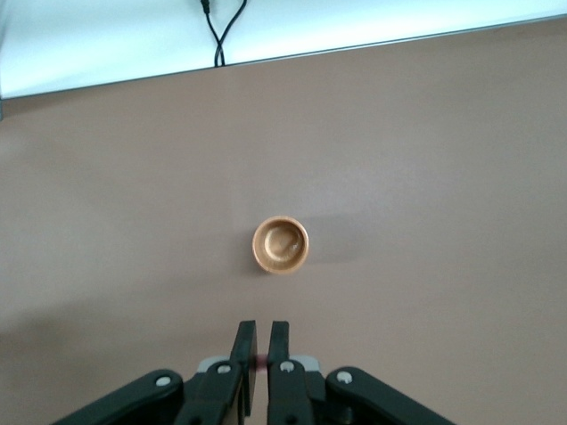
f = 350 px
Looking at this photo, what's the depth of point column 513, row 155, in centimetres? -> 60.6
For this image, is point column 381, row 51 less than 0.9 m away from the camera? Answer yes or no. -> yes
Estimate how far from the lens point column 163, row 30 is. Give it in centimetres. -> 64.3
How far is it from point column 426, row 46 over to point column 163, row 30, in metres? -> 0.486
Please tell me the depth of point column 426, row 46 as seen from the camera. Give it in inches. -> 24.5
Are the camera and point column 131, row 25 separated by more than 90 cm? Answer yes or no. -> no
